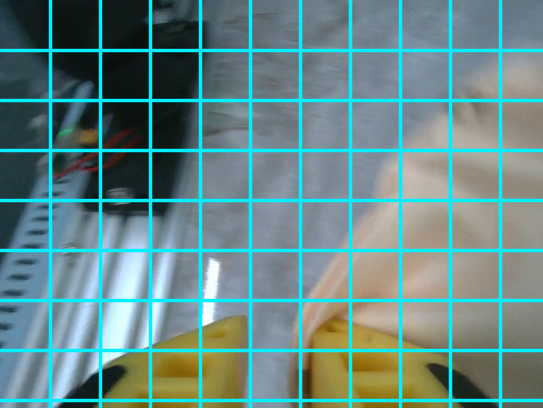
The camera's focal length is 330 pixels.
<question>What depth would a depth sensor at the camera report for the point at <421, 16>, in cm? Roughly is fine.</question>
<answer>29 centimetres</answer>
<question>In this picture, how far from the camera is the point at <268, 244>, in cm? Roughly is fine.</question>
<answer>22 centimetres</answer>
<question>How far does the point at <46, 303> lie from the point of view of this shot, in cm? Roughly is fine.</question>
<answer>22 centimetres</answer>
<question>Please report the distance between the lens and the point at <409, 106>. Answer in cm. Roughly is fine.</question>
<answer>25 centimetres</answer>
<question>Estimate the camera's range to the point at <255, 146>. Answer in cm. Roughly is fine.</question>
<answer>25 centimetres</answer>
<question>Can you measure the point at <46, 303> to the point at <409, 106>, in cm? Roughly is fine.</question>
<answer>29 centimetres</answer>
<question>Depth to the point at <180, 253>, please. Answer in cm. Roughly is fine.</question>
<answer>22 centimetres</answer>
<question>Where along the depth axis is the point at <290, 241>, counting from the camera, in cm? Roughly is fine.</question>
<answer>22 centimetres</answer>
